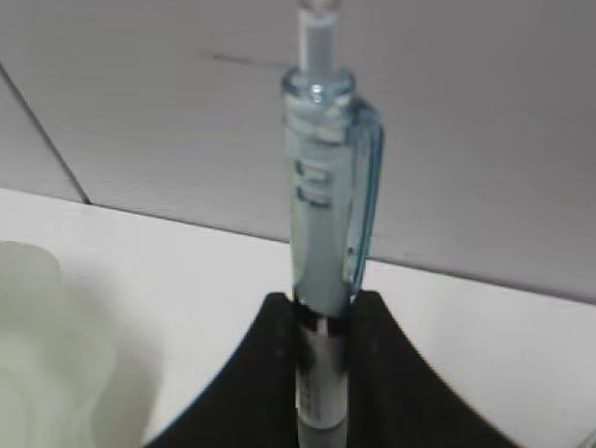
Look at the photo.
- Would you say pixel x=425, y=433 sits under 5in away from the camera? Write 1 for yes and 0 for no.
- 1
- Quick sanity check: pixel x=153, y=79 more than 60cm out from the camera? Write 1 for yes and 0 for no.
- 0
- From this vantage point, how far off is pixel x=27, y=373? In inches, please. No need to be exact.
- Its depth is about 14in.
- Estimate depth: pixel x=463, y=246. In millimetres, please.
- I'd say 359mm.
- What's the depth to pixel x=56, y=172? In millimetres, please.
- Maybe 409mm.
